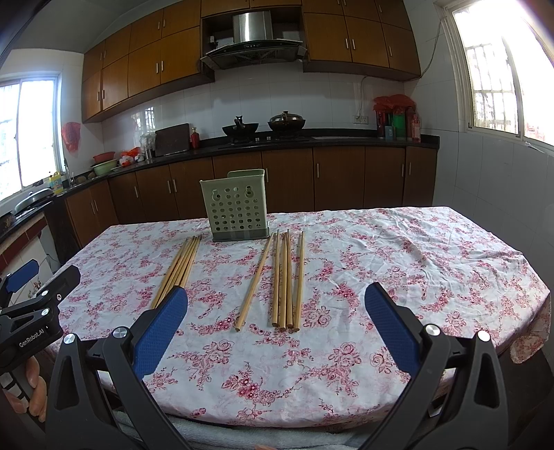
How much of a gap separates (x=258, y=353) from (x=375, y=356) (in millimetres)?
135

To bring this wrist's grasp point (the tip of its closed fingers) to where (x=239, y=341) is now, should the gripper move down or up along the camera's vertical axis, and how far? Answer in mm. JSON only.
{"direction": "down", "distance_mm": 105}

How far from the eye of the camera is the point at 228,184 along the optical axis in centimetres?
41.2

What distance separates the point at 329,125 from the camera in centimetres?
190.9

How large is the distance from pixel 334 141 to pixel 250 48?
1027mm

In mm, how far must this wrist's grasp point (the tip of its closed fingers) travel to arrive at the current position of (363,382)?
158

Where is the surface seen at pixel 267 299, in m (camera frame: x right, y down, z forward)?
(-0.013, 0.108, 0.296)

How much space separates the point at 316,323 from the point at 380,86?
93.68 inches

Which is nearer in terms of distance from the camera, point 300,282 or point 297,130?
point 300,282

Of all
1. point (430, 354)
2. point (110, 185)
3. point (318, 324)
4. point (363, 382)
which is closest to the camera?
point (430, 354)

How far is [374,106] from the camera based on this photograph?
1732mm

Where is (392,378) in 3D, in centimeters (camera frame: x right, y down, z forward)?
(12.3, 16.3, 15.7)

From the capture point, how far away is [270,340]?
0.230m

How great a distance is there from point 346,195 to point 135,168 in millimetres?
1802

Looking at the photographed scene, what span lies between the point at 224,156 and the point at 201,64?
0.910m

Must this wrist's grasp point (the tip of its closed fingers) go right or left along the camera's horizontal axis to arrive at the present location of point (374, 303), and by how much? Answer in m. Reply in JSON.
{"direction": "right", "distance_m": 0.049}

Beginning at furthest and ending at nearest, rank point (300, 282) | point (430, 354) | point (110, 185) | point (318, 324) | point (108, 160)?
point (108, 160)
point (110, 185)
point (300, 282)
point (318, 324)
point (430, 354)

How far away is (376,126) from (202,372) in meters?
2.349

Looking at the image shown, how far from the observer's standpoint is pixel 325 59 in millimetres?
1335

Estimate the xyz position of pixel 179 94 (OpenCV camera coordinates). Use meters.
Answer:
(-1.016, -1.365, 1.767)

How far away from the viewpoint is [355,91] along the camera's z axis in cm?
174.5

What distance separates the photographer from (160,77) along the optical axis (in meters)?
1.364

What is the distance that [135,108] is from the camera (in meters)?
1.793

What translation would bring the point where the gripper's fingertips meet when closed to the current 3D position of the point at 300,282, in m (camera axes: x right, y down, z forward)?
(0.036, 0.052, 0.187)

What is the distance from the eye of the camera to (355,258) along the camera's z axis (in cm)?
36.8

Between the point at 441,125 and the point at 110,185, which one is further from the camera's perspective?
the point at 110,185

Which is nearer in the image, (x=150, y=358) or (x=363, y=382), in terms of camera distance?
(x=150, y=358)
